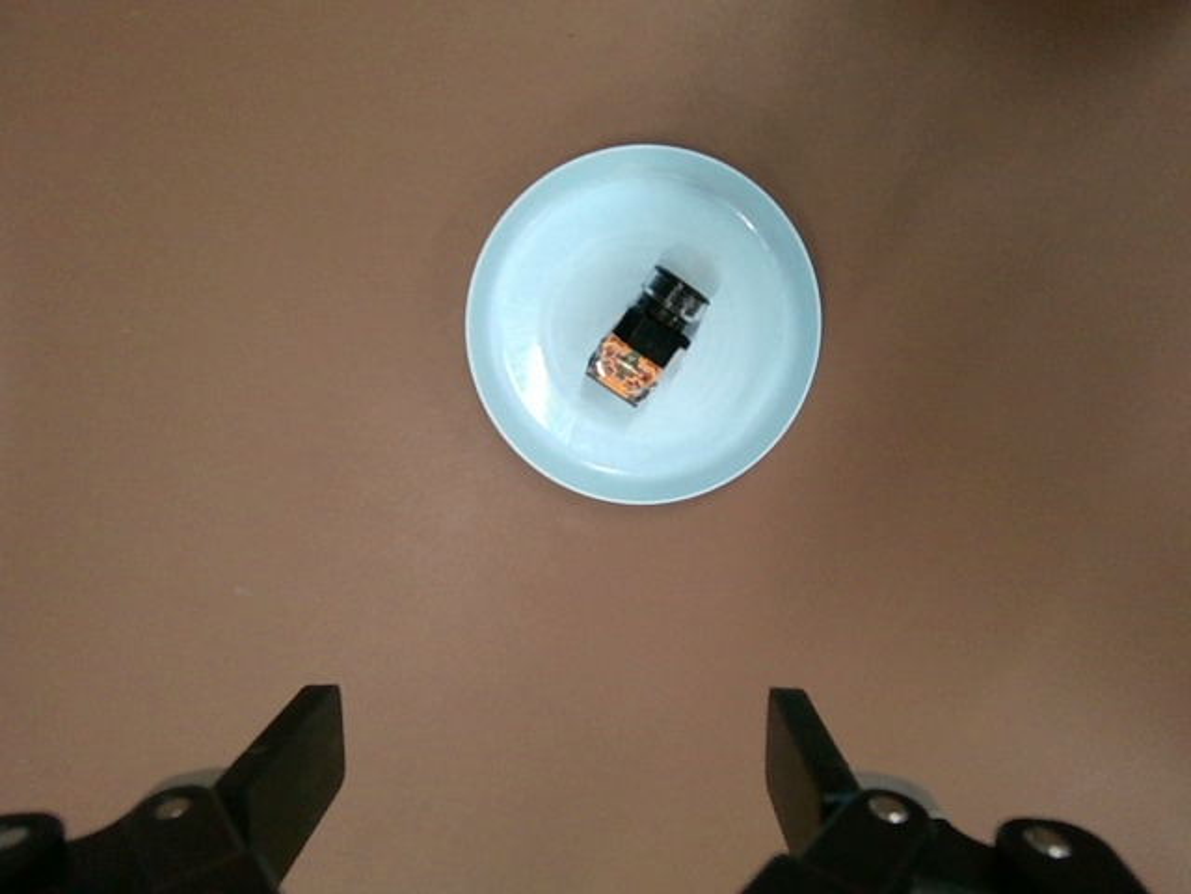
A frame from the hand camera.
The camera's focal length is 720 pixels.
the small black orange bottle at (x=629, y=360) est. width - 1.3 in
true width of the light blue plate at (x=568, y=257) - 7.3 in
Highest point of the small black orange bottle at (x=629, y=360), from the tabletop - 1.4 in
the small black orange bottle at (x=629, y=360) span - 2.6 in
